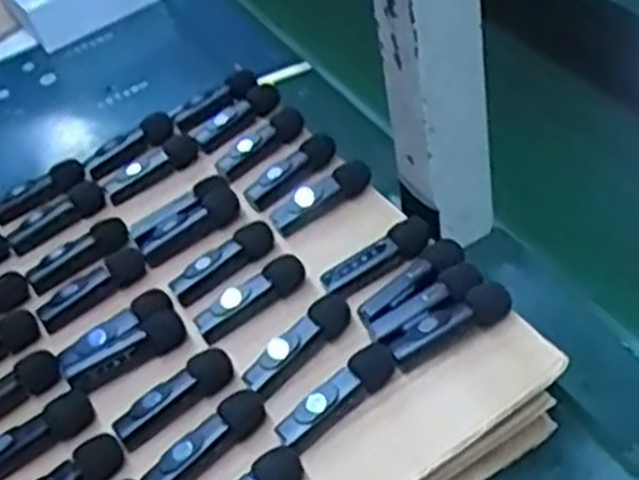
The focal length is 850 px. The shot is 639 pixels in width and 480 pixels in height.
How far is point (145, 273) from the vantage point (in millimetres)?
501

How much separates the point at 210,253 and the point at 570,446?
21.8cm

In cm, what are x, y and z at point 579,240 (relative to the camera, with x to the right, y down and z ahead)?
(16.1, 0.0, 52.0)

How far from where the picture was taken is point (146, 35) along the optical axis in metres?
0.802

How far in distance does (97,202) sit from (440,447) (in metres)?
0.280

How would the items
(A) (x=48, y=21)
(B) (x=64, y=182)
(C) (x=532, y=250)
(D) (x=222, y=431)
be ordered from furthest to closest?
(A) (x=48, y=21) > (B) (x=64, y=182) > (C) (x=532, y=250) > (D) (x=222, y=431)

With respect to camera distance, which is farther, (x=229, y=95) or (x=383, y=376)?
(x=229, y=95)

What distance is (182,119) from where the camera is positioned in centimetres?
58.7

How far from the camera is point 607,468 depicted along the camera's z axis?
1.321ft

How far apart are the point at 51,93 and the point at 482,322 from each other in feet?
1.653

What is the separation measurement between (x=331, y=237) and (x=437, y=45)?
130 millimetres

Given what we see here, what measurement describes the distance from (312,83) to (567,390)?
35.6 centimetres

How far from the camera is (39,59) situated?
0.782 m

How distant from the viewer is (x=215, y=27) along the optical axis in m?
0.782

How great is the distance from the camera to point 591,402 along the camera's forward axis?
0.431m

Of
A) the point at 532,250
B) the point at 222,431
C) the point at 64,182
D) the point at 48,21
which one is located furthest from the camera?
the point at 48,21

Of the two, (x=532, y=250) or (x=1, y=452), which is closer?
(x=1, y=452)

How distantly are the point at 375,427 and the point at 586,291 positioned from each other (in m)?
0.165

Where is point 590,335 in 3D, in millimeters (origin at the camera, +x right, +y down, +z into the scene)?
(148, 52, 461)

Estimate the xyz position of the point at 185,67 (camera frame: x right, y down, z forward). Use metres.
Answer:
(-0.117, -0.152, 0.750)

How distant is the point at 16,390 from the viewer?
455mm

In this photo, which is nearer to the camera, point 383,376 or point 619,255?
point 383,376

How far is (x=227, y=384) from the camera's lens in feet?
1.409
